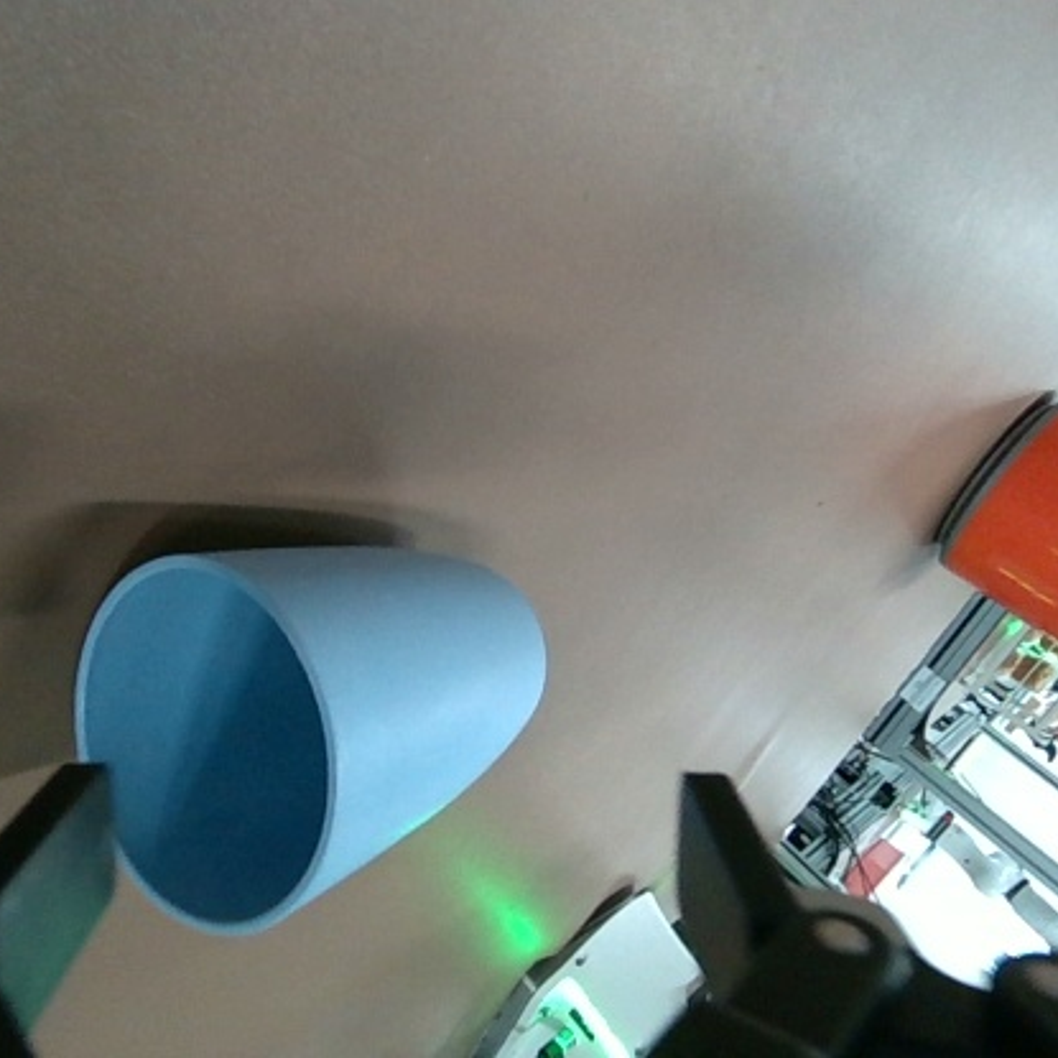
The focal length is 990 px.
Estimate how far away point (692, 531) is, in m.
0.445
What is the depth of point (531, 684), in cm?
26.8
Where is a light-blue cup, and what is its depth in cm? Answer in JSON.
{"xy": [289, 702], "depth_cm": 26.8}
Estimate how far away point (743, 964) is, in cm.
11.5
